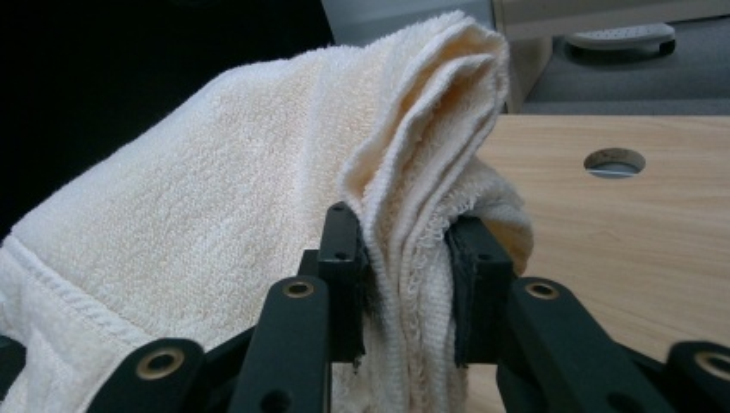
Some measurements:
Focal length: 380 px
When you look at this picture and think about how far things are from the camera, which would you say is nearer, the spot at pixel <76, 358> or the spot at pixel <687, 40>?
A) the spot at pixel <76, 358>
B) the spot at pixel <687, 40>
A)
Say whether the spot at pixel <446, 162> is located less than 20 cm from the camera that shot this.
A) Yes
B) No
A)
Report the depth value at the spot at pixel <357, 229>.
A) 8.6 cm
B) 5.7 cm
C) 3.8 cm
A)
depth of the spot at pixel <142, 210> relative to the spot at pixel <105, 348>, how much more
A) 11.1 cm
B) 5.4 cm
C) 2.6 cm
C)
Find the depth of the spot at pixel <329, 214>.
A) 14.1 cm
B) 9.1 cm
B)
